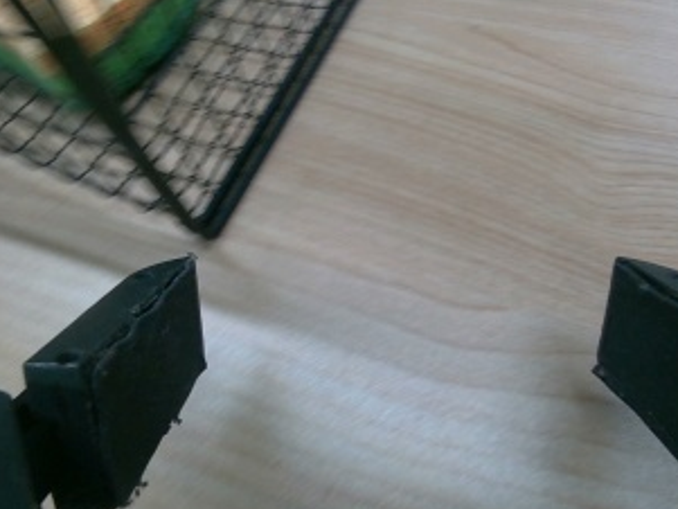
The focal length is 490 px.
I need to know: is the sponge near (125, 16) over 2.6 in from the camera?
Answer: yes
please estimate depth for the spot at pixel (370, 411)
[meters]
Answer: 0.110 m
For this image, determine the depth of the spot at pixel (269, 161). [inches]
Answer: 5.7 in
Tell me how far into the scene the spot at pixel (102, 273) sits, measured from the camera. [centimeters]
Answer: 13.4 cm
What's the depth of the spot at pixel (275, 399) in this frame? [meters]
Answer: 0.114 m
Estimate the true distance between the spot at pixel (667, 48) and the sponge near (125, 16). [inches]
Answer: 6.6 in
